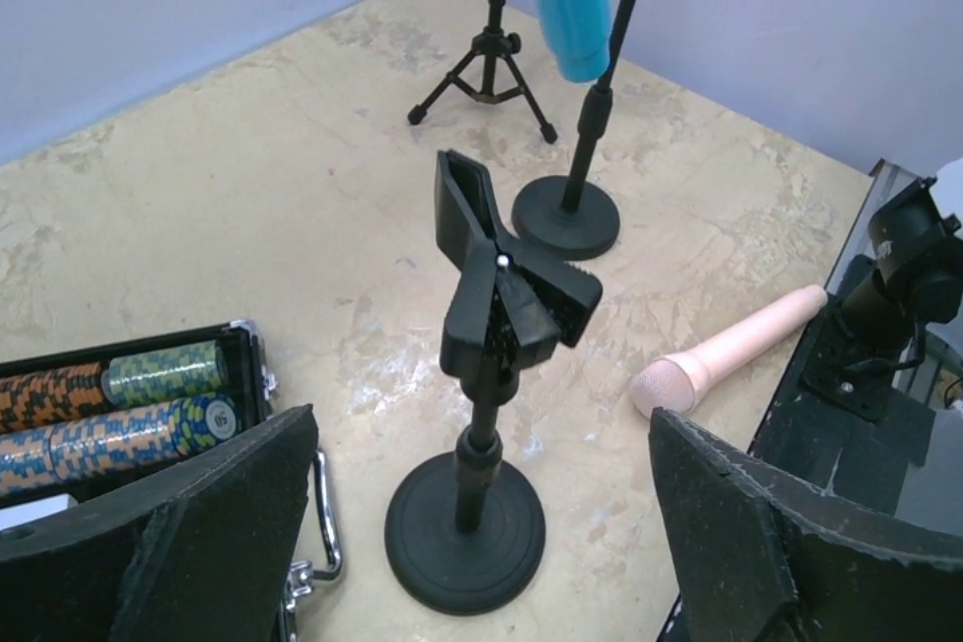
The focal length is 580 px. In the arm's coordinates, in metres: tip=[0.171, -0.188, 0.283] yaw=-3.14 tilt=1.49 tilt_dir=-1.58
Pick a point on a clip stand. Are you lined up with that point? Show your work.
Clip stand: pixel (506, 302)
Where the gripper would land if it went straight down: (452, 622)
Gap right in the image ≈ 0.006 m
Gap up in the image ≈ 0.040 m
Image right, in the arm's axes = (cos(yaw), sin(yaw)) = (cos(-3.14), sin(-3.14)) = (-1.000, -0.002)
Image up, in the arm's axes = (-sin(yaw), cos(yaw)) = (0.002, -1.000)
Move = gap right × image right + gap up × image up = 0.006 × (-1.000, -0.002) + 0.040 × (0.002, -1.000) = (-0.006, -0.040) m
Goal = tip + move = (0.171, -0.188) + (-0.006, -0.040) = (0.165, -0.228) m
Length of the move = √((-0.006)² + (-0.040)²) = 0.040 m
Lined up (within 0.02 m)? 0.040 ≥ 0.02, so no
